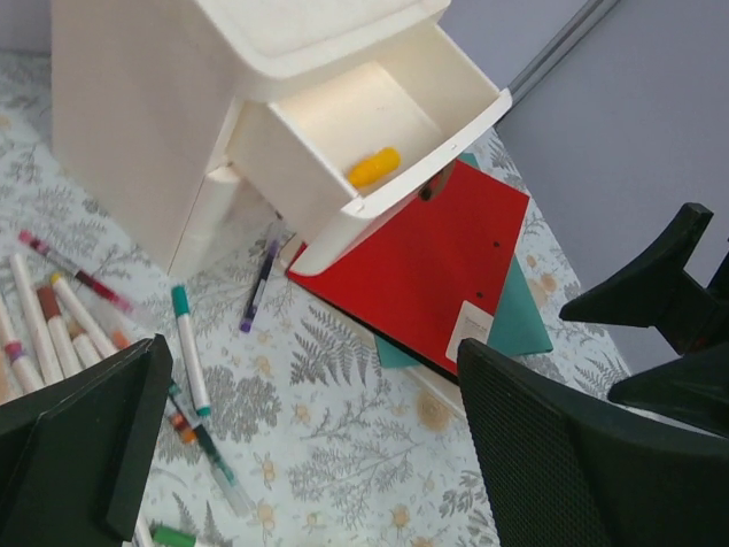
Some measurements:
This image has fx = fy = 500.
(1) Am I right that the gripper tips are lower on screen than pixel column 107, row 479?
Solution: No.
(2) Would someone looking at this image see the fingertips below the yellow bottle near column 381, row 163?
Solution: Yes.
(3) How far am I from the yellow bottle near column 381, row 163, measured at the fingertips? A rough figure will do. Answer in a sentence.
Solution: From the end effector fingertips to the yellow bottle near column 381, row 163 it is 29 centimetres.
